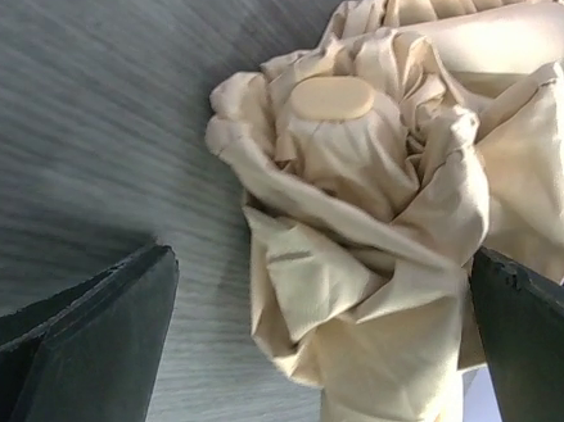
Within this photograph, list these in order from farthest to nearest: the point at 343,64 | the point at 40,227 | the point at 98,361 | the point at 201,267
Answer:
1. the point at 201,267
2. the point at 343,64
3. the point at 40,227
4. the point at 98,361

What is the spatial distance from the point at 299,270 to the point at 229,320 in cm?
6.5

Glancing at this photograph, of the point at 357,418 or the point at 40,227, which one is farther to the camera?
the point at 357,418

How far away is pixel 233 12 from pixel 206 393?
14.5 cm

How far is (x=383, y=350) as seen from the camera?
0.480ft

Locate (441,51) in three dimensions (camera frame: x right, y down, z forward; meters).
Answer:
(0.055, -0.055, 0.168)

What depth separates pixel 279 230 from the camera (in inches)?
5.72

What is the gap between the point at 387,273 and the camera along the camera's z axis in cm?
14.1

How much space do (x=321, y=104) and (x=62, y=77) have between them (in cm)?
6.3

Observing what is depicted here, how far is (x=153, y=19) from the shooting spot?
12.4 cm

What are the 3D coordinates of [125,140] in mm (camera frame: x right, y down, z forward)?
(-40, -18, 133)

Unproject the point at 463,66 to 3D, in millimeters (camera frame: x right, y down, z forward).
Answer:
(66, -53, 175)

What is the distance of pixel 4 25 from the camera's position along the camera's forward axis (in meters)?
0.10

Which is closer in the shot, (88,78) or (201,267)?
(88,78)

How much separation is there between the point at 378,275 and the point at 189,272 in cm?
6.4

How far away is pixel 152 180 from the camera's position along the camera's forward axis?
5.68 inches

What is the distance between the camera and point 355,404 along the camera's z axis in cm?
15.4

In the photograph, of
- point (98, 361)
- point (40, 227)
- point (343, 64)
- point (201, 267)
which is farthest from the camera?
point (201, 267)

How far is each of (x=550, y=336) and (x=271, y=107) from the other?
0.315 feet

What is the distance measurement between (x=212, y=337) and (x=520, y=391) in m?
0.12

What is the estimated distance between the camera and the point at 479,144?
0.489 ft

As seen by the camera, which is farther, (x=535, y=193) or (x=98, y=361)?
(x=535, y=193)

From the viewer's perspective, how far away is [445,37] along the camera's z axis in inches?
6.63
